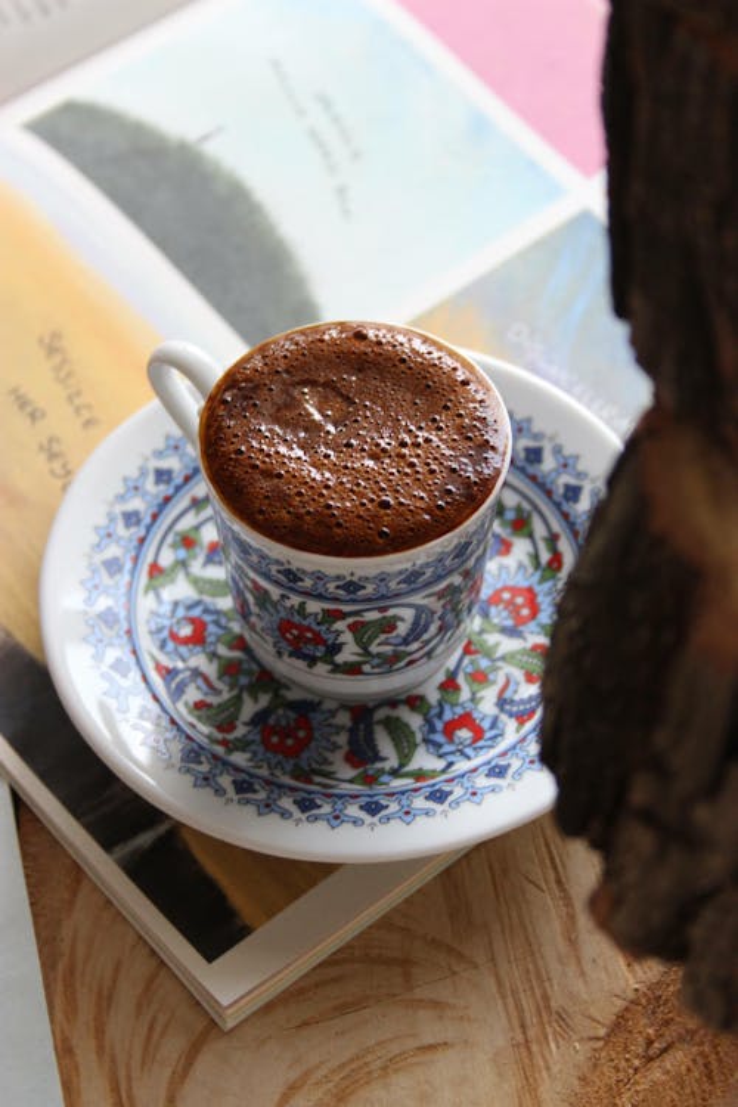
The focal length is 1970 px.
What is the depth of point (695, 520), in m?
0.272
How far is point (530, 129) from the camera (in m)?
0.536
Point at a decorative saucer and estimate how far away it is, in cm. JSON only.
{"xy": [276, 731], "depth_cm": 41.2}
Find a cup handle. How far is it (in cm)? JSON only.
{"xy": [177, 387], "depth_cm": 42.0}
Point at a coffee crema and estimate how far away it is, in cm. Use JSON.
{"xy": [353, 440], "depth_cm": 38.6}
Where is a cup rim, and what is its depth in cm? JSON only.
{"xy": [369, 558], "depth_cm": 37.6}
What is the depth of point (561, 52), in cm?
55.6
